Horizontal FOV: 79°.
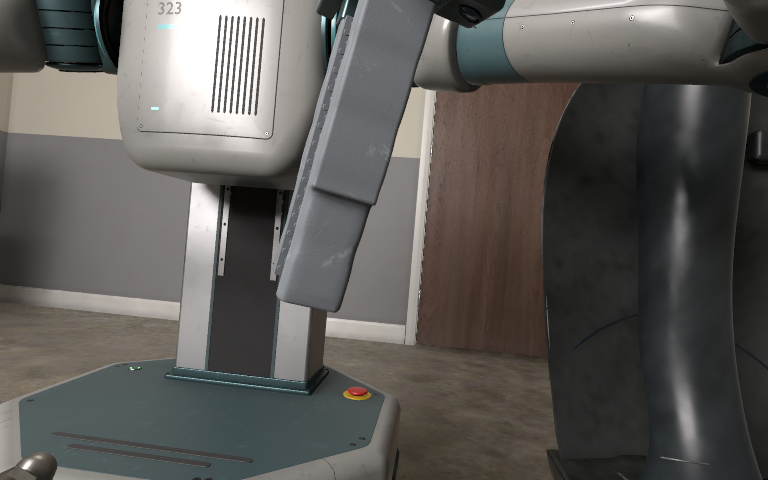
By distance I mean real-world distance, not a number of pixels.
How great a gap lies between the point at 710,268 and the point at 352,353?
5.638ft

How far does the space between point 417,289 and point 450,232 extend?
351mm

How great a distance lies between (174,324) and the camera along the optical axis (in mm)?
2498

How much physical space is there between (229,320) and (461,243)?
1817 mm

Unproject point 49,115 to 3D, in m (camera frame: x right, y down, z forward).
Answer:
(-1.968, -0.732, 2.736)

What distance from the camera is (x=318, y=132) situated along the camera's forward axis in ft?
0.683

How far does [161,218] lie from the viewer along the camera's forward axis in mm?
2649

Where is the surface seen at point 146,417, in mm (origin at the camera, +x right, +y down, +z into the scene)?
(-319, 238, 624)

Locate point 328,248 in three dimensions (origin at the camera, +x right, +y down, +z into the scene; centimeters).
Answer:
(-2.1, 0.3, 17.3)

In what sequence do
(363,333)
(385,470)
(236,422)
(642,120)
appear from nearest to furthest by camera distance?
(385,470)
(236,422)
(642,120)
(363,333)

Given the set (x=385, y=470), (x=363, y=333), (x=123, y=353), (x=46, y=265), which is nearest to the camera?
(x=385, y=470)

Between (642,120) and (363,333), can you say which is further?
(363,333)

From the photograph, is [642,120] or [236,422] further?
[642,120]

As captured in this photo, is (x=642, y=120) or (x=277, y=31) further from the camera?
(x=642, y=120)

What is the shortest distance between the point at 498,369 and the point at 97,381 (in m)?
1.712

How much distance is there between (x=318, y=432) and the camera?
0.622m

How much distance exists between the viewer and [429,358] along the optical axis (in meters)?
2.207

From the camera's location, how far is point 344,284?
0.581 ft

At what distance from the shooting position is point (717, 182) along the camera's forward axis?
25.98 inches

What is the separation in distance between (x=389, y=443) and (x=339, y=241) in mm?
532

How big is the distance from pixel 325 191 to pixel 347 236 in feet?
0.063

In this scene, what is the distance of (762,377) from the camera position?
2.347ft

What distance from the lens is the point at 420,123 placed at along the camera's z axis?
2.506 m
